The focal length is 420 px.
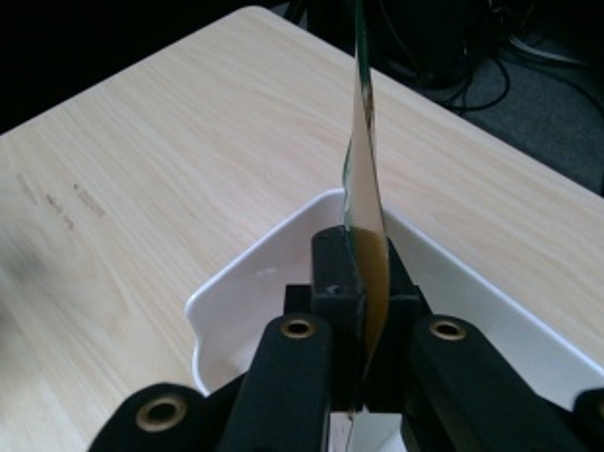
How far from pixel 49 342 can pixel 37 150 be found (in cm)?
21.0

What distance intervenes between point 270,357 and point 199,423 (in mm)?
14

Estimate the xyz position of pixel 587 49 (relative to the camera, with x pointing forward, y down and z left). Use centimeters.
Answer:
(144.4, -61.0, -98.5)

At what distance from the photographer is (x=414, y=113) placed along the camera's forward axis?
1.394 feet

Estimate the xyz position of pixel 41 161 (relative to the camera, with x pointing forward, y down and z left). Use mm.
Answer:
(410, -62, 253)

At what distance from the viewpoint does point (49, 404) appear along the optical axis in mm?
284

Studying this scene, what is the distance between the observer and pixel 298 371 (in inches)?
2.39

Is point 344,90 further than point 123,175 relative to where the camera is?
Yes

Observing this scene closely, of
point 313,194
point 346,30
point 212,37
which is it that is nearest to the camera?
point 313,194

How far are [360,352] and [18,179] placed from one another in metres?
0.430

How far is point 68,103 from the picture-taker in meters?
0.457

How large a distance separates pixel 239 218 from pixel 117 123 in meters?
0.184

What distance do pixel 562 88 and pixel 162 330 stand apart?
160.8 centimetres

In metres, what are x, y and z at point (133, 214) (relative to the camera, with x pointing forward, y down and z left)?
(0.370, -0.010, 0.148)

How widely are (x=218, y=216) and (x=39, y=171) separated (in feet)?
0.618

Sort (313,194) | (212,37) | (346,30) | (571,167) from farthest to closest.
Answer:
(346,30)
(571,167)
(212,37)
(313,194)

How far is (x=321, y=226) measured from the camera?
27.0 cm

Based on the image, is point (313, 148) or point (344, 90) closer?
point (313, 148)

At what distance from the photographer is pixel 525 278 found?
32.1cm

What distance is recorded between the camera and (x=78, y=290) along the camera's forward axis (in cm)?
33.2

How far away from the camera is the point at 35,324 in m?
0.317

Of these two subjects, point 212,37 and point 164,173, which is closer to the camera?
point 164,173

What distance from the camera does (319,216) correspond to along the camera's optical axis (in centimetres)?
26.2
